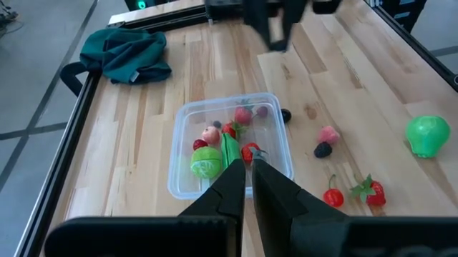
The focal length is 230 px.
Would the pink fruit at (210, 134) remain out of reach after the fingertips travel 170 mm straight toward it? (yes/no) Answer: Yes
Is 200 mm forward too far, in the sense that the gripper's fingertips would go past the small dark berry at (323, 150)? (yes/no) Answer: No
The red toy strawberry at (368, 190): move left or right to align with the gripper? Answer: Left
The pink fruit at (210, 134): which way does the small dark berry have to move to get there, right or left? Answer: Left
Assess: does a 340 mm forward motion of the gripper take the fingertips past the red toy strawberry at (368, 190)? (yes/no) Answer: Yes
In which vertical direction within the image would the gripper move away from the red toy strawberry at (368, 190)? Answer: Up
